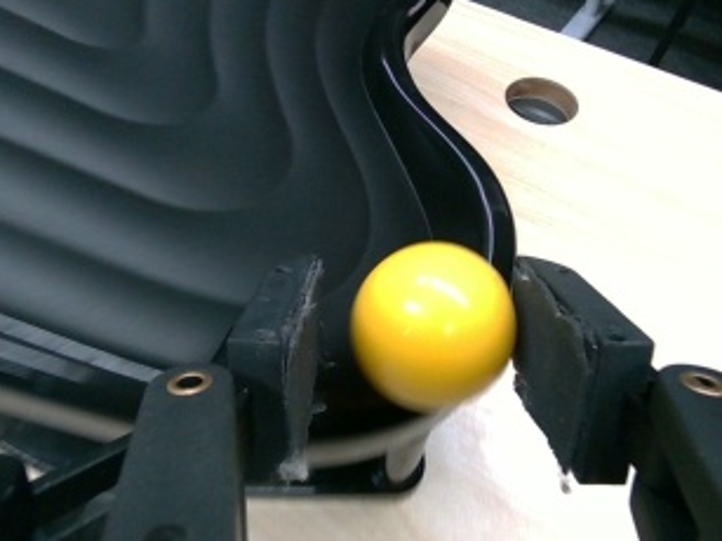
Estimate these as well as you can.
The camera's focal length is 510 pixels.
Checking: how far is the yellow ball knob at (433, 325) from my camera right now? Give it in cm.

8.7 cm

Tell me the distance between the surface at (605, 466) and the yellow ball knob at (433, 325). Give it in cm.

3.3 cm

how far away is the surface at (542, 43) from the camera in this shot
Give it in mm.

381 mm

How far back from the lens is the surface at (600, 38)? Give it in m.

1.458 m

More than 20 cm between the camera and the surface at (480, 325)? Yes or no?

No

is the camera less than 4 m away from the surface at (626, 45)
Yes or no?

Yes

